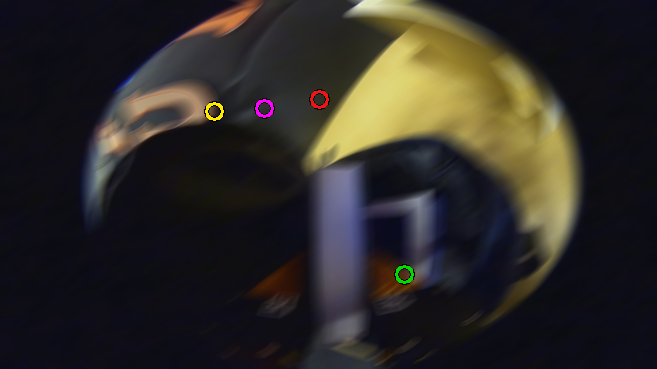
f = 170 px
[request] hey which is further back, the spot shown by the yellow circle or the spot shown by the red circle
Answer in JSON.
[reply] {"estimate": "spot shown by the red circle"}
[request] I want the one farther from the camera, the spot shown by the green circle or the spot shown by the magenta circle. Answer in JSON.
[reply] {"estimate": "spot shown by the magenta circle"}
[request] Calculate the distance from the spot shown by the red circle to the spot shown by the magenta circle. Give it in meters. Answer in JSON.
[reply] {"estimate_m": 0.17}
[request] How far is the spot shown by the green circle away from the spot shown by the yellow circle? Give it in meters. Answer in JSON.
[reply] {"estimate_m": 0.54}
